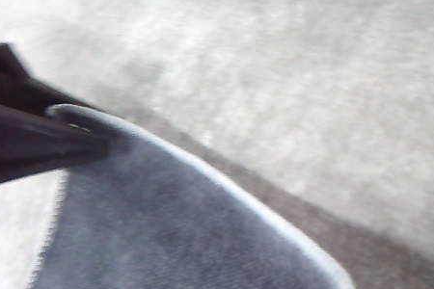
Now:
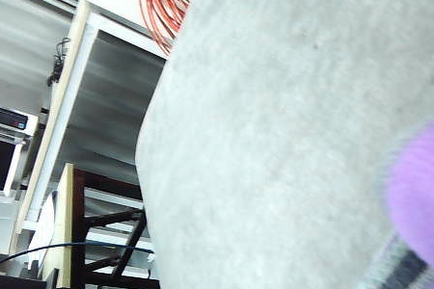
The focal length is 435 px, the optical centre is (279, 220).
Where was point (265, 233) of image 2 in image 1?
out of view
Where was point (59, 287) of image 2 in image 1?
out of view
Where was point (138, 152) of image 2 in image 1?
out of view
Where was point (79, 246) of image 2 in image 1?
out of view
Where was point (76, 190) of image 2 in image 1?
out of view
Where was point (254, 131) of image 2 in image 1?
out of view
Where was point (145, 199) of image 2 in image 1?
out of view
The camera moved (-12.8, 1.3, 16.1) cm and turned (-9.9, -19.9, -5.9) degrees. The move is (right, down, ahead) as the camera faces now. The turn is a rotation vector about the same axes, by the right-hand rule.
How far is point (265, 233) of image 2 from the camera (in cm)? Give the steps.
Same point in image 1: out of view, so can't triangulate
Estimated depth ≈ 27.0 cm
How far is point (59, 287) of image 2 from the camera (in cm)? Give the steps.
Same point in image 1: out of view, so can't triangulate
Estimated depth ≈ 84.8 cm
